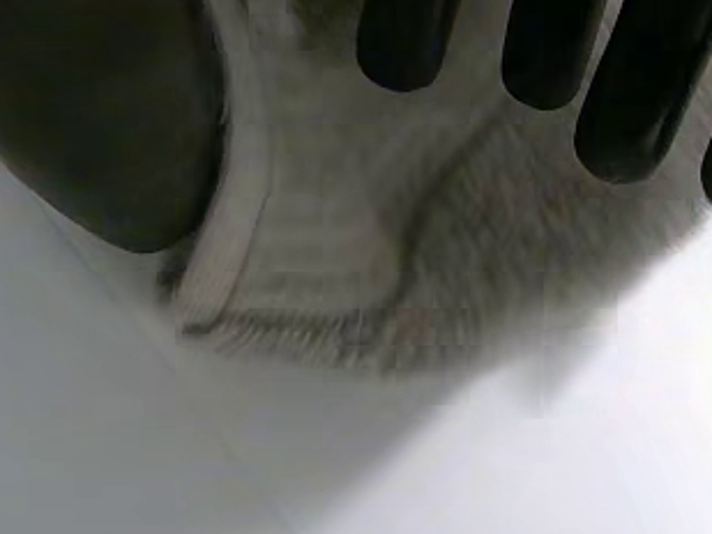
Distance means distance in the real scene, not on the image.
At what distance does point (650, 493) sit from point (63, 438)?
107 mm

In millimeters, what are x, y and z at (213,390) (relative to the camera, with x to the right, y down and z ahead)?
(-20, 18, 135)

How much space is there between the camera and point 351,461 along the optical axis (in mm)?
141

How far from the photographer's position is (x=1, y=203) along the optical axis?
13.2cm

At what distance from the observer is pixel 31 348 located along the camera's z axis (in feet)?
0.412

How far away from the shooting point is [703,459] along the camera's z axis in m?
0.182

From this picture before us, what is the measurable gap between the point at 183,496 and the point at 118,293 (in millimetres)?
30

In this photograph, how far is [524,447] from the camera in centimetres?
15.9

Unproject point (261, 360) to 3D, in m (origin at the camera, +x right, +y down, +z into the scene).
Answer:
(-0.014, 0.014, 0.141)

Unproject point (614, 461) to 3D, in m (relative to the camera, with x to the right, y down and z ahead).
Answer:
(0.049, 0.037, 0.169)

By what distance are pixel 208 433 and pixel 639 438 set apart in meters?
0.088

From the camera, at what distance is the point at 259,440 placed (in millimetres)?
135

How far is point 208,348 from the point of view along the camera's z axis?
13.7 centimetres

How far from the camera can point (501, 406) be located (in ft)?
0.527

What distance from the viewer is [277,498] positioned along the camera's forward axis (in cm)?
13.2
